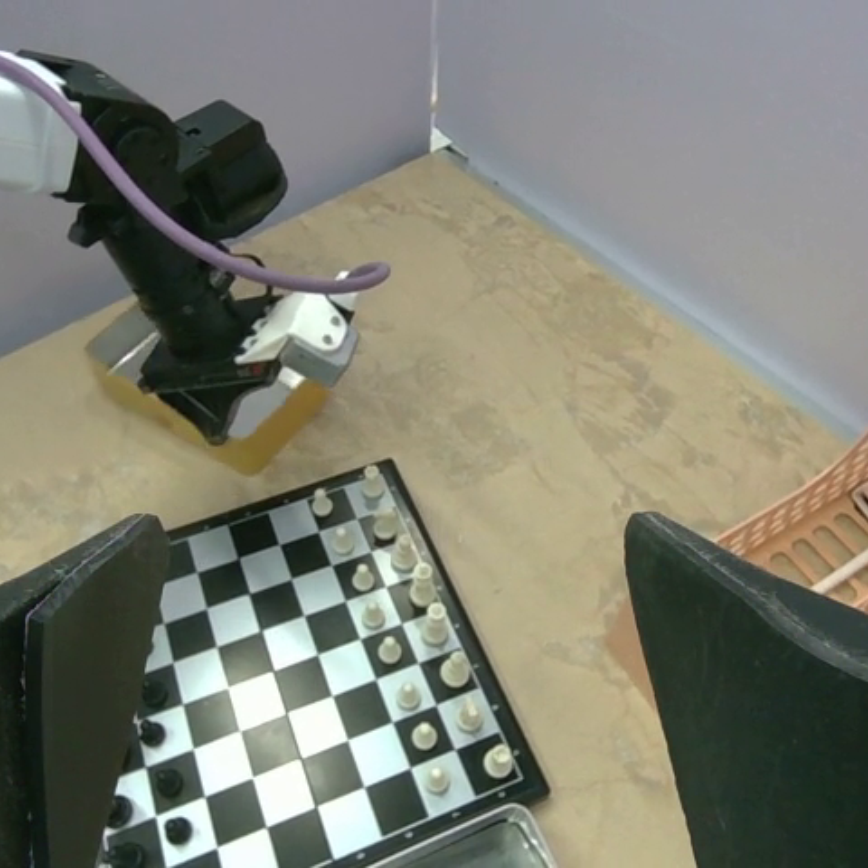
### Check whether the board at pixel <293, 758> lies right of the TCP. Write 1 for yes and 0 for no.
0

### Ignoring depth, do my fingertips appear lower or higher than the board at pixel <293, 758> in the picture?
In the picture, the fingertips appear higher than the board at pixel <293, 758>.

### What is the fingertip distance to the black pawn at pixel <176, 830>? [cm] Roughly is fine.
Estimated at 42 centimetres.

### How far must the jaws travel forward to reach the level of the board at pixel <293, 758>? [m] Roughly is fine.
0.08 metres from the fingertips.

